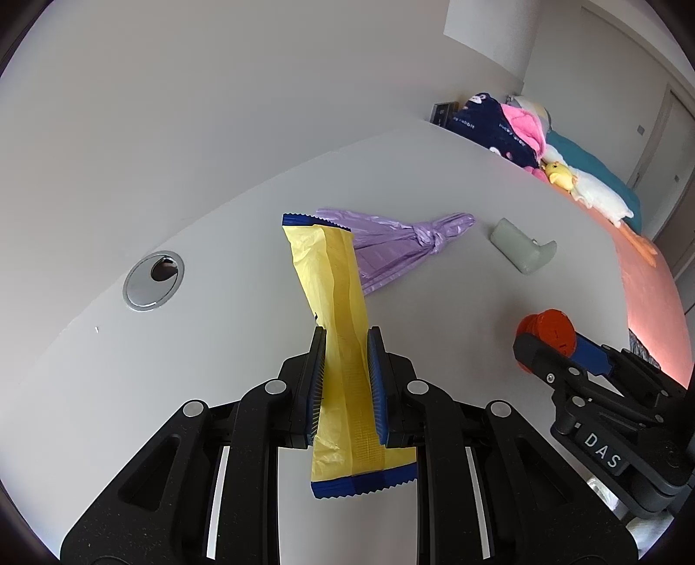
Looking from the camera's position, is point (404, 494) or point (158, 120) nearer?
point (404, 494)

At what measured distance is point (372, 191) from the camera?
11.39 inches

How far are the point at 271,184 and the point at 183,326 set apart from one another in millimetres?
183

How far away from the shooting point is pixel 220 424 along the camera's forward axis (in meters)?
0.07

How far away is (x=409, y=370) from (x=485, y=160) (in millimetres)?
469

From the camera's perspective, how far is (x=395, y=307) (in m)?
0.20

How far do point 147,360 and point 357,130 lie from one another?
0.39m

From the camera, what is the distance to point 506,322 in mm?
197

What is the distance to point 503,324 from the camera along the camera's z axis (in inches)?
7.73

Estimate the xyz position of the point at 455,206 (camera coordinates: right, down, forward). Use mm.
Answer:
(127, -84, 294)

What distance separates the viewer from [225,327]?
0.562 ft

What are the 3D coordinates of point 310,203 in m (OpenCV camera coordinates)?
(-0.039, -0.075, 0.264)

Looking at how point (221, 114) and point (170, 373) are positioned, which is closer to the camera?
point (170, 373)

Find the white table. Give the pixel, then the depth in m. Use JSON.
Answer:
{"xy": [217, 304], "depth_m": 0.181}

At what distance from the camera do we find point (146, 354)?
146mm

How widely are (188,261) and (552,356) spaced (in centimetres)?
27.0

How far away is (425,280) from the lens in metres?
0.22

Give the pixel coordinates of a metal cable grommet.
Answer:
[153,280]

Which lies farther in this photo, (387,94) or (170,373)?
(387,94)
